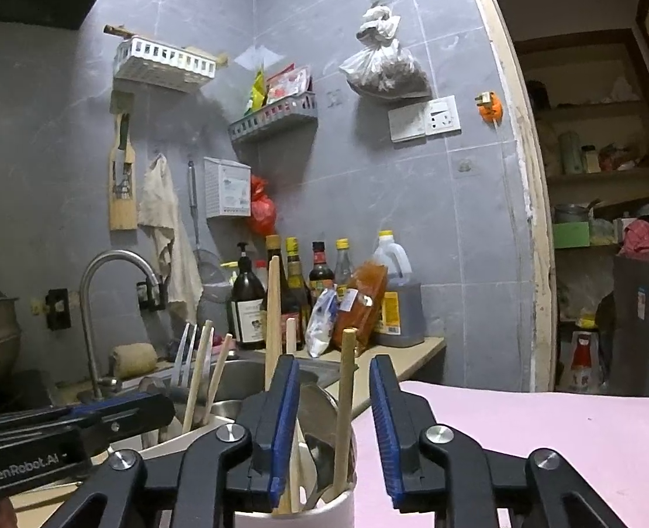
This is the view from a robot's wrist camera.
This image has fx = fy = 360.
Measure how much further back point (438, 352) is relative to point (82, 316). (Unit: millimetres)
266
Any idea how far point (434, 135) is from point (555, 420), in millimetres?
647
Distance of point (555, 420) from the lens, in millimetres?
320
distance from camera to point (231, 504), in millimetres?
66
